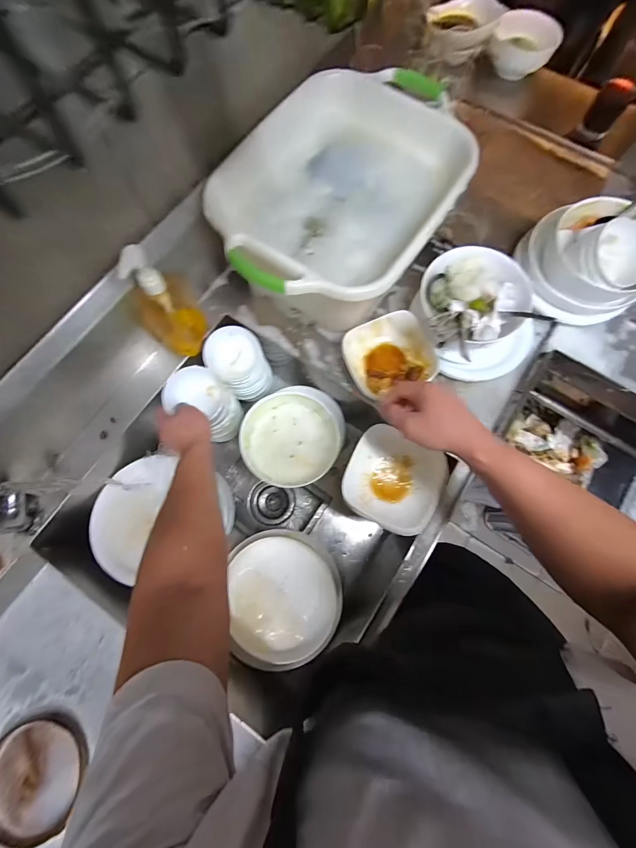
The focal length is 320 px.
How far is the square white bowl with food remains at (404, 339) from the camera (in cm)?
59.9
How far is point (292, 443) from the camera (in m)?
0.618
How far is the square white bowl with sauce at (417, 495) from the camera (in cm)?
54.7
